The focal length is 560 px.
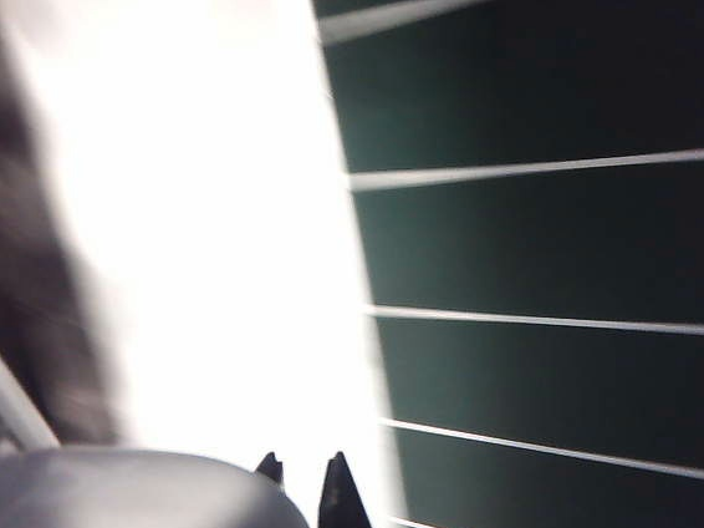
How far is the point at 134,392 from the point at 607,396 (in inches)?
8.78

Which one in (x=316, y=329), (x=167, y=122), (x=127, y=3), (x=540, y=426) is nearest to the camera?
(x=127, y=3)

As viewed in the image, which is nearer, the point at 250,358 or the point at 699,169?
the point at 699,169

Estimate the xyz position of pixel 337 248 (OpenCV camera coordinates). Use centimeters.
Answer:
(-0.8, -0.9, 31.1)

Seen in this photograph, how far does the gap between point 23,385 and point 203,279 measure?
0.325ft

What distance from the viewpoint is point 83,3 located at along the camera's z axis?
234 mm

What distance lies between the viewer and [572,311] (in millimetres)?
266

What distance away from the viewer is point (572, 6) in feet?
0.73

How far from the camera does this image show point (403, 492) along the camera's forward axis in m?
0.36

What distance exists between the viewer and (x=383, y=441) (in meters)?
0.35

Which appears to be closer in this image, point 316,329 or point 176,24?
point 176,24

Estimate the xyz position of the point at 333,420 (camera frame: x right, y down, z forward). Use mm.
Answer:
(-11, 95, 347)

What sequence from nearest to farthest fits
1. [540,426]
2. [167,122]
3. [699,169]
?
[699,169] < [167,122] < [540,426]

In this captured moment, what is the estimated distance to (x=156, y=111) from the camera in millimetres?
267

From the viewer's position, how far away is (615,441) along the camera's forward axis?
27.9cm

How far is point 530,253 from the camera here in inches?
10.48

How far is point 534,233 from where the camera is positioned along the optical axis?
0.26 meters

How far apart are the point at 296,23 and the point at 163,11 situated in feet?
0.20

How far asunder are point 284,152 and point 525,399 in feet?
0.59

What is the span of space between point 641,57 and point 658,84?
12 millimetres

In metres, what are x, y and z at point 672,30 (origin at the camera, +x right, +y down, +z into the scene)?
(0.120, -0.088, 0.210)

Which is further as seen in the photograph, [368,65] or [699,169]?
[368,65]

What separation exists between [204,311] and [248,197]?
2.71 inches
